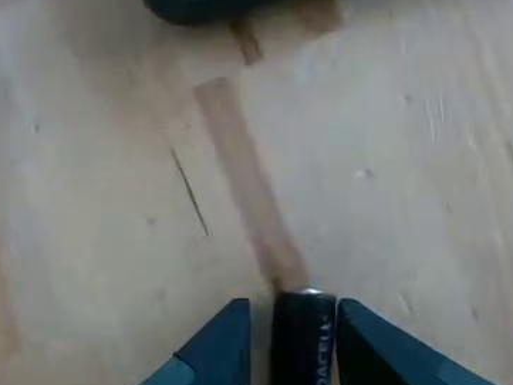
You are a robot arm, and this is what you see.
**Estimate the distance from the fingertips to the black-and-copper Duracell cylinder battery near (306, 307). [millimeters]**
9mm

